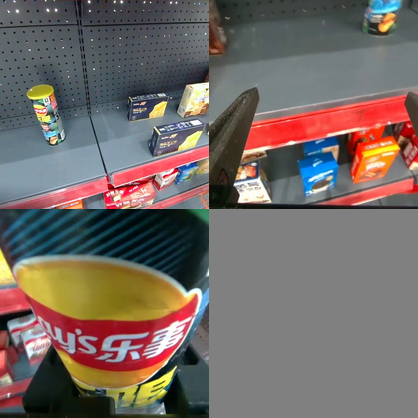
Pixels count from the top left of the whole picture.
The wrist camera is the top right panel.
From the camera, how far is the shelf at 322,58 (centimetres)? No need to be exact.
33

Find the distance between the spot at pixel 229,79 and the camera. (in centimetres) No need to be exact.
29

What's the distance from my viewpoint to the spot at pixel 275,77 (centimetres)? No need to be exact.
30

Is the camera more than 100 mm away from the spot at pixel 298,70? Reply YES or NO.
YES

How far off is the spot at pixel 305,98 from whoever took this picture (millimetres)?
265

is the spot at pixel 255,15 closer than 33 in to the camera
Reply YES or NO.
YES

